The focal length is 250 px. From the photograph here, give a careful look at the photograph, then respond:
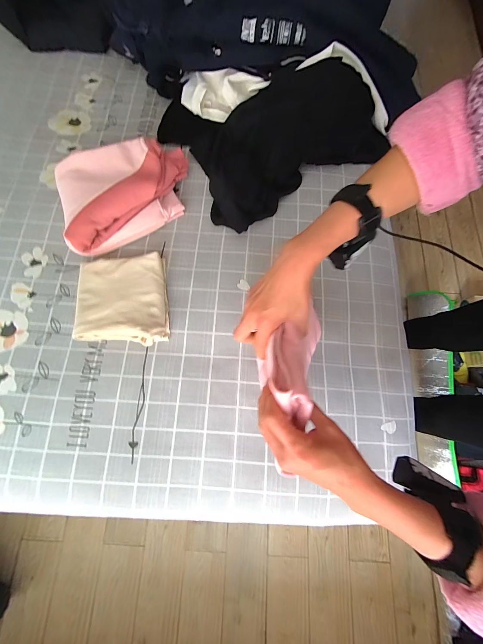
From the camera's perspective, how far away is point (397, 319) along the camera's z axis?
22.16 inches

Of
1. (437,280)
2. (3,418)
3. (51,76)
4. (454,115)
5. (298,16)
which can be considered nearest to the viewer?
(454,115)

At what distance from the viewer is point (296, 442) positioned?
0.245 meters

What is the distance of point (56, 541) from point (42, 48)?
1.583m

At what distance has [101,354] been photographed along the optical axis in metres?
0.509

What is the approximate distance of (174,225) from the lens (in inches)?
23.20

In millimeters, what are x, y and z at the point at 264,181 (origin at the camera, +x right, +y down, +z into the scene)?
(53, -322, 577)

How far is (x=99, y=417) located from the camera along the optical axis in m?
0.478

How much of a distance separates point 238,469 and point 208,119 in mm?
811

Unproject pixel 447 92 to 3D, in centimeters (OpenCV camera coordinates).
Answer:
(21.2, -23.6, 26.0)

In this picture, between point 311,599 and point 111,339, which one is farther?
point 311,599

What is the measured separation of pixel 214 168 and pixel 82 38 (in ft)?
1.863

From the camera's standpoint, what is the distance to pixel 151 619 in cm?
83.7

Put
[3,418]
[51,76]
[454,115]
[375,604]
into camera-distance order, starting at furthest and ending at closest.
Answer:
[375,604] > [51,76] > [3,418] > [454,115]

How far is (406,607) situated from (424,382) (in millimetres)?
777

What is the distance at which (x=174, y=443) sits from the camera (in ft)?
1.542

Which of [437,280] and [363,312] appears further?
[437,280]

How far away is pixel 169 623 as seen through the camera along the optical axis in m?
0.833

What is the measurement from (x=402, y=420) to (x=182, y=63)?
0.957 metres

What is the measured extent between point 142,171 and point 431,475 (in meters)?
0.695

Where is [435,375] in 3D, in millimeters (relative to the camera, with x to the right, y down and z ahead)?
(770, 211, 1002)

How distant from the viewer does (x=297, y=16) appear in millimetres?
543

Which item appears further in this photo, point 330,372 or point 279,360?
point 330,372
